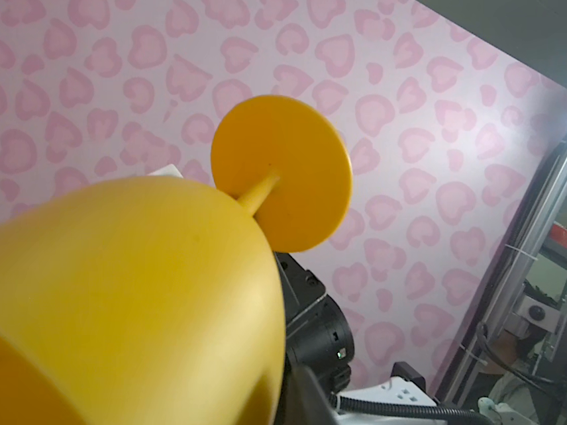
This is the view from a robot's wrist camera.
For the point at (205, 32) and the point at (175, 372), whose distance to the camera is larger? the point at (205, 32)
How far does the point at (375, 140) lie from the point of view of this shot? approx. 812 mm
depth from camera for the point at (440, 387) approx. 864 mm
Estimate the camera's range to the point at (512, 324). approx. 839 mm
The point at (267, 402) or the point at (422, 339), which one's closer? the point at (267, 402)
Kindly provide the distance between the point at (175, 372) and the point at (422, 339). approx. 854 mm
